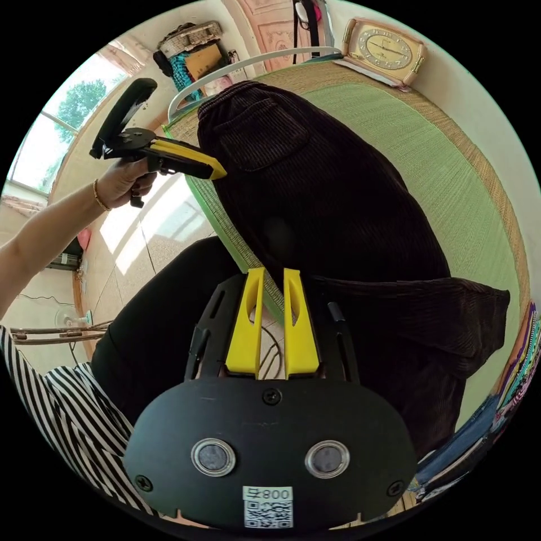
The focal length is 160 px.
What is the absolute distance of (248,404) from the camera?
42 millimetres

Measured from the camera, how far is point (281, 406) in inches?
1.64

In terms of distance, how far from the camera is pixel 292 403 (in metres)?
0.042

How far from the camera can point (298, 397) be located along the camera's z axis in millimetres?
44
